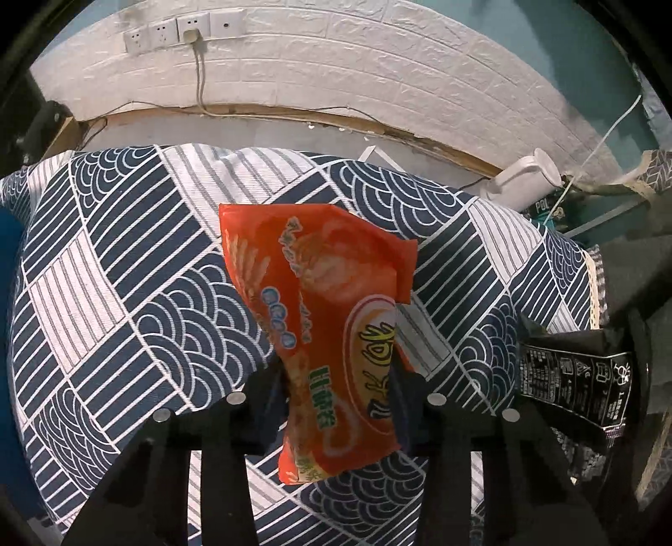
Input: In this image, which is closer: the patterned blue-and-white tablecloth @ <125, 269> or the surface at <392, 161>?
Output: the patterned blue-and-white tablecloth @ <125, 269>
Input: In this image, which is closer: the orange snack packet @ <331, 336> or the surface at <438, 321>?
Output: the orange snack packet @ <331, 336>
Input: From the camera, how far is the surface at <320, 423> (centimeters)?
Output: 10.3 cm
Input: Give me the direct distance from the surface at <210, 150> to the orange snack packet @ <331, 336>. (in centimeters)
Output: 12.7 cm
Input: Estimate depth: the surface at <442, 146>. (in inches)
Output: 25.8 in
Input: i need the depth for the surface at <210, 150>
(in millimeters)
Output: 126 mm
